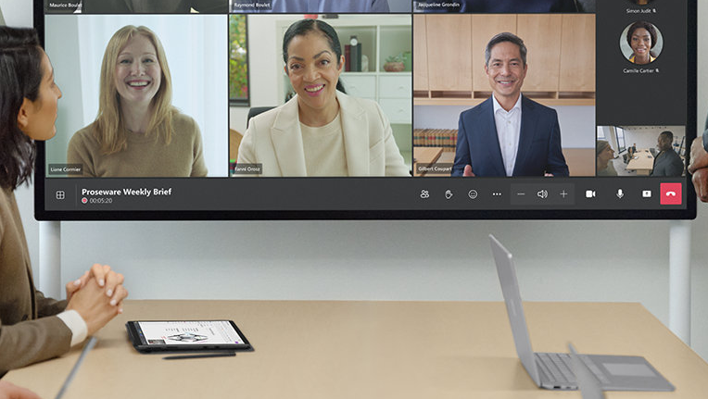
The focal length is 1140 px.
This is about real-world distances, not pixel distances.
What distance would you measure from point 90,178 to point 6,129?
1617mm

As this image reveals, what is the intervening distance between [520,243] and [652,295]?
54cm

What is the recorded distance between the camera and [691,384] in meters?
2.08

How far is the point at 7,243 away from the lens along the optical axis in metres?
2.33

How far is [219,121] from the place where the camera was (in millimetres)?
3973

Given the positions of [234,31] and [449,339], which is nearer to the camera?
[449,339]

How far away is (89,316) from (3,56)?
567 millimetres

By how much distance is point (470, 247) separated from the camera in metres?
4.31

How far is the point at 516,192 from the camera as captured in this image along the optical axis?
3.94m

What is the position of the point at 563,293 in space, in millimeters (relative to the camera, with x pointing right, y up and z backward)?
(793, -353, -4291)

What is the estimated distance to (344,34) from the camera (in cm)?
396

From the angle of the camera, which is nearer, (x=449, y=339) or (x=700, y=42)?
(x=449, y=339)

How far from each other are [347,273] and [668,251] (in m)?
1.21

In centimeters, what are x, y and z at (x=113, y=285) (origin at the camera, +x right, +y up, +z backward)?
(-50, -18, -240)

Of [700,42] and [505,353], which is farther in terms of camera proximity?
[700,42]

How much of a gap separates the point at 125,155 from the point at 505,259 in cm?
211

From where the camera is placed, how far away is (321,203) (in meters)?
3.98

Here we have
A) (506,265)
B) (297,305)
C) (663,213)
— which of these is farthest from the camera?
(663,213)

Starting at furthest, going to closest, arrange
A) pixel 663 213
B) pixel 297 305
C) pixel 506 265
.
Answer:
pixel 663 213
pixel 297 305
pixel 506 265

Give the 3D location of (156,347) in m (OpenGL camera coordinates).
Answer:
(-0.41, -0.30, -2.35)

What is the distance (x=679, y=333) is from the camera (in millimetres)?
3959

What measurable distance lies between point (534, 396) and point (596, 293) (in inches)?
93.3

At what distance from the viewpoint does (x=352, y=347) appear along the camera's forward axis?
242 centimetres
